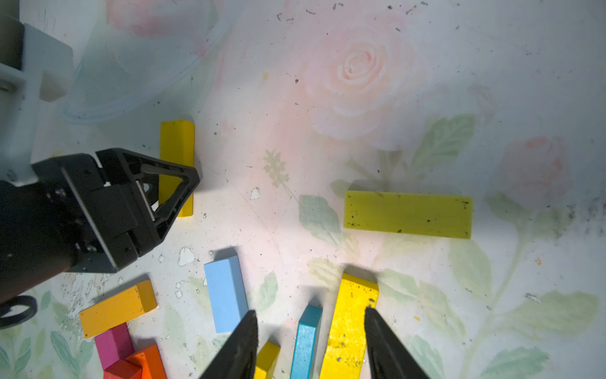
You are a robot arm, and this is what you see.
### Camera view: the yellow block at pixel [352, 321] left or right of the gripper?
Right.

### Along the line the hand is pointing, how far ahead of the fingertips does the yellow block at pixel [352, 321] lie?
Approximately 47 millimeters.

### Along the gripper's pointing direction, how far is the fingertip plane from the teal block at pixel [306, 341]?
Approximately 38 millimeters.

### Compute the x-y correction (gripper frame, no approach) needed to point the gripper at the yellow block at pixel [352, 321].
Right by 38 millimeters, then down by 71 millimeters.

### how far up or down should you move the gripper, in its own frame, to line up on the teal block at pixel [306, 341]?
Down by 81 millimeters.

